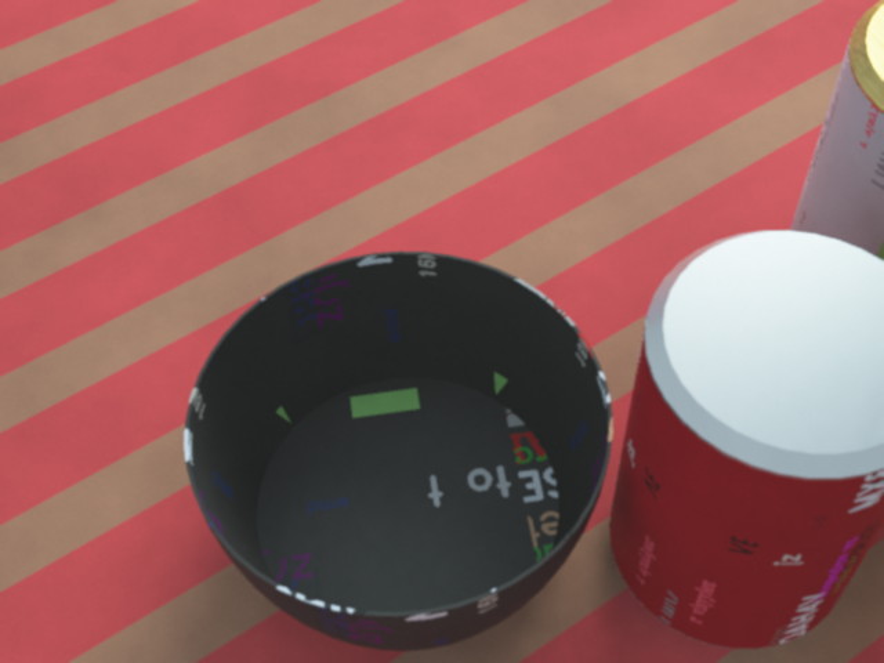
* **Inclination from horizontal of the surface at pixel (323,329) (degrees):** 78
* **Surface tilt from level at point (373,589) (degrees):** 0
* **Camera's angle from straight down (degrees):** 36
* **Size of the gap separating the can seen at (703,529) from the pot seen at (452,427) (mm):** 3
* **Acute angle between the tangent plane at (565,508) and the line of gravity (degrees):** 21
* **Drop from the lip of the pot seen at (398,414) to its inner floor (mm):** 53
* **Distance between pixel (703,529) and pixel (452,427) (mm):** 116
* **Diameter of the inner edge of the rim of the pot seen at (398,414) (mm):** 119
